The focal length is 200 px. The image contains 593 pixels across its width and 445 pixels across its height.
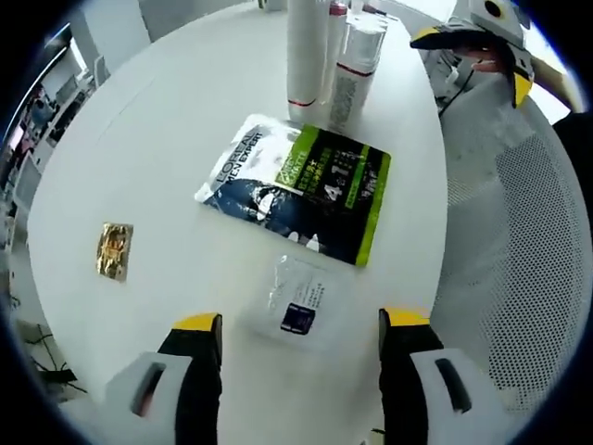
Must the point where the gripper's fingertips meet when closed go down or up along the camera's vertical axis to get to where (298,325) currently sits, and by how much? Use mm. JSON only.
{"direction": "down", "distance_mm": 29}

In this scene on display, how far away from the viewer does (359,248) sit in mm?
153

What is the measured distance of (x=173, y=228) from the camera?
0.508 feet

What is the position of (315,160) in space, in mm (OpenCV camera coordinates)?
(14, -57, 176)

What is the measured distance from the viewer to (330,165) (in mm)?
175

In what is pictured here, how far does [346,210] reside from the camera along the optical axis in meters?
0.16

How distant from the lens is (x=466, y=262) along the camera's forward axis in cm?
15.7

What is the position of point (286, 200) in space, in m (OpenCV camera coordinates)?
(-0.011, -0.018, 0.163)

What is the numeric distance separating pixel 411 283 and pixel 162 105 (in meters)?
0.41

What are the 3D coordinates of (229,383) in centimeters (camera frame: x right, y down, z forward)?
(-6.0, 13.6, 11.6)

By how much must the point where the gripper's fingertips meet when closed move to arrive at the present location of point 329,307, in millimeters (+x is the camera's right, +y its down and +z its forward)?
(25, 15, 17)

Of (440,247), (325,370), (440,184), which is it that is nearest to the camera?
(325,370)

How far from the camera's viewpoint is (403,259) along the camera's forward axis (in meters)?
0.15

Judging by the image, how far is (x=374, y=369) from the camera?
0.406ft

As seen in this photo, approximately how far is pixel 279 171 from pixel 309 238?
0.07m

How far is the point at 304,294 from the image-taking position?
14.4cm

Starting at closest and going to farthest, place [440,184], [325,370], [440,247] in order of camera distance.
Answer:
[325,370]
[440,247]
[440,184]

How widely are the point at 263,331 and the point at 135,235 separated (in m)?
0.16

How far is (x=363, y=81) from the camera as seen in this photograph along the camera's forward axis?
12.0 centimetres

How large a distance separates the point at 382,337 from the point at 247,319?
0.10m

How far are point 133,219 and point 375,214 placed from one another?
9.72 inches

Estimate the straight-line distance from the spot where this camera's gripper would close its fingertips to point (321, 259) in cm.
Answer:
4.0

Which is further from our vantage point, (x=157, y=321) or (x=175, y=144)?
(x=175, y=144)

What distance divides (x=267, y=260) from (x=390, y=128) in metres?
0.20

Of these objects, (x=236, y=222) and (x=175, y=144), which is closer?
(x=236, y=222)

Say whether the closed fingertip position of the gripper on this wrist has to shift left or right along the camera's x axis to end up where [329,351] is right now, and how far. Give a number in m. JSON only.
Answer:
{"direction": "right", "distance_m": 0.026}

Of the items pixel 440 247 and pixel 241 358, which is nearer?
pixel 241 358
